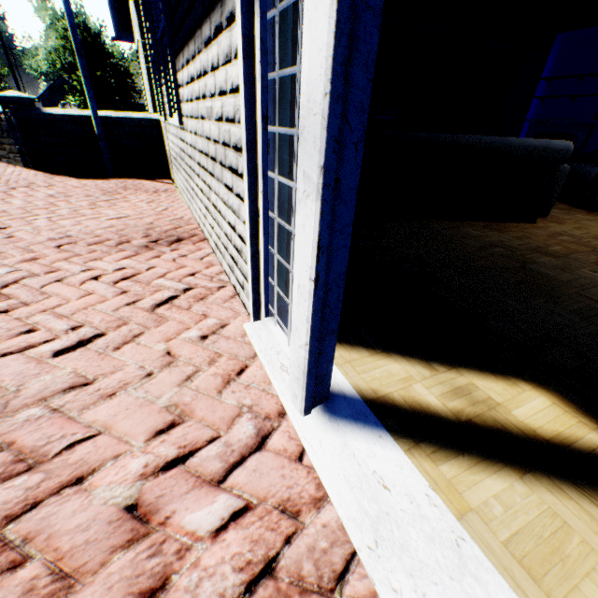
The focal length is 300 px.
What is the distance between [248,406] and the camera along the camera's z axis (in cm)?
141

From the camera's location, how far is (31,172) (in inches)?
207

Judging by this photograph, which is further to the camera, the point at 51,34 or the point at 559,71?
the point at 51,34

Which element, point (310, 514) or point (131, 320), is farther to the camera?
point (131, 320)

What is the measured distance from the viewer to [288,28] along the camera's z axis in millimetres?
1183

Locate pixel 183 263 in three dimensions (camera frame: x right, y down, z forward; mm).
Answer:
(-1044, -325, 2705)

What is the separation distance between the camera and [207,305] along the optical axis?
214 centimetres

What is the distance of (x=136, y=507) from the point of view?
1024 mm

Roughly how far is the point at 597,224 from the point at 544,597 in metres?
5.29

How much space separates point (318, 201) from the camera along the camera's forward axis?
81 cm

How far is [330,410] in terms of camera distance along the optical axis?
50.6 inches

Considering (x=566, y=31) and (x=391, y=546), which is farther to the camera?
(x=566, y=31)

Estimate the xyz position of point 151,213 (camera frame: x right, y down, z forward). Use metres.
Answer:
(-1.92, -1.11, 3.89)

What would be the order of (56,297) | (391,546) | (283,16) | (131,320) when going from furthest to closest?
(56,297) > (131,320) > (283,16) > (391,546)

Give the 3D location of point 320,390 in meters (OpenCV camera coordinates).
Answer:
(0.09, 0.38, 1.26)

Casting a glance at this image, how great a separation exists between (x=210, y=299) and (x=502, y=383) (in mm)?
1856

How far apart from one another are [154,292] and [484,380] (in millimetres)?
2176

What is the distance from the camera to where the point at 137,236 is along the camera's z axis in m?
3.17

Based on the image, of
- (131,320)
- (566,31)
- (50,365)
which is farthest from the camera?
(566,31)

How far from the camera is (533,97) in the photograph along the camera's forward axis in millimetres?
7898

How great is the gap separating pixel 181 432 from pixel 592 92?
10845 millimetres

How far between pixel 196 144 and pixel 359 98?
2226 mm

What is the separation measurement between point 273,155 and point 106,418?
137cm
